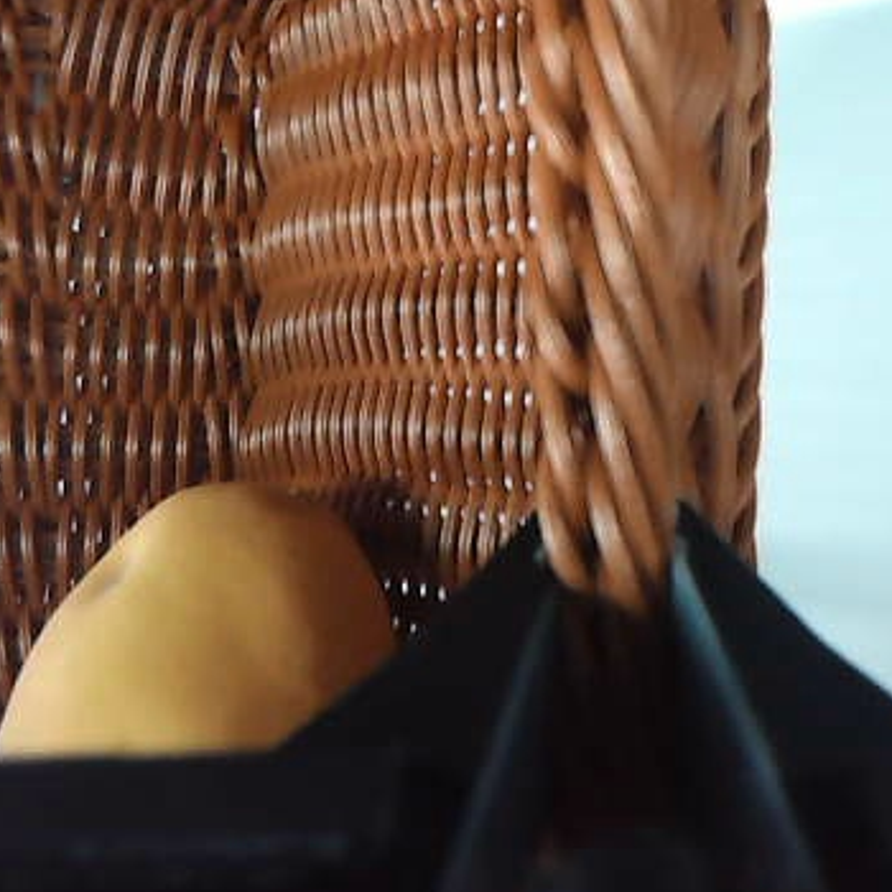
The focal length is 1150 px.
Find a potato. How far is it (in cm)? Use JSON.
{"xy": [200, 625], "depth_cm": 17.9}
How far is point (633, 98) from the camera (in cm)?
11.4
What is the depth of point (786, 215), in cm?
35.9
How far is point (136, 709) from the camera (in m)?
0.169
